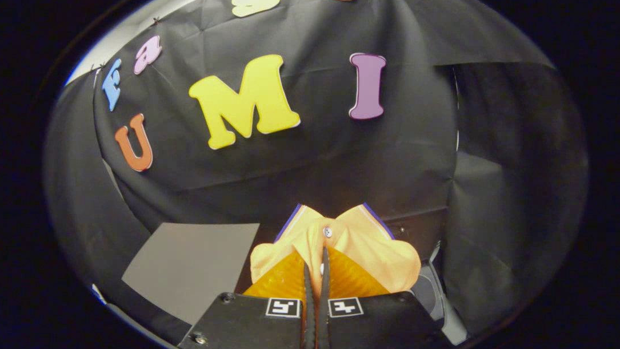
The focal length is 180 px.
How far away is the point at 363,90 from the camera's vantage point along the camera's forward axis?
0.542 metres

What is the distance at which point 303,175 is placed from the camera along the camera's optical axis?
28.22 inches

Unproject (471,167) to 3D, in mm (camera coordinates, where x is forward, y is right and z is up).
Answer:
(484, 595, 29)

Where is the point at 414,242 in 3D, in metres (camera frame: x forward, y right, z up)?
(0.799, 0.551, -0.415)

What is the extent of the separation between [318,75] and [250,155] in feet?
1.321

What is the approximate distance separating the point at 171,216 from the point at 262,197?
0.622m

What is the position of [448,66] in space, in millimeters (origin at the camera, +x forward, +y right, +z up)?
(410, 510, 469)

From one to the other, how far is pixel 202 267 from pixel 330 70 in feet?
2.284

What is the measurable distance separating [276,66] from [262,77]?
6.2 cm

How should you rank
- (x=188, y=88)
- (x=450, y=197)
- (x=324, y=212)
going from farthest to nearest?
(x=324, y=212) > (x=450, y=197) > (x=188, y=88)

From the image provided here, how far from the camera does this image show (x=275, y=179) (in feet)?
2.357

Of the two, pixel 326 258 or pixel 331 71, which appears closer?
pixel 326 258

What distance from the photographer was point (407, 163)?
659 mm

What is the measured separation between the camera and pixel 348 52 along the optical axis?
46.6 cm

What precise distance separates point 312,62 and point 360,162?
0.459 metres

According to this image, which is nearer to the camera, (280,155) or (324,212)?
(280,155)

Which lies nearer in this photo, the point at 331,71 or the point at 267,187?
the point at 331,71

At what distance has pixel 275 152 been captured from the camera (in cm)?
65.9

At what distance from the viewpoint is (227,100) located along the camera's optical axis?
53.5 centimetres

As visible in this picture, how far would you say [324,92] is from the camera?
0.545 m

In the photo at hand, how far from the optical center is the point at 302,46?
1.473 feet

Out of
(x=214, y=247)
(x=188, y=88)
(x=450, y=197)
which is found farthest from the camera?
(x=450, y=197)

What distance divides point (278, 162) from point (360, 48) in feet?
1.852
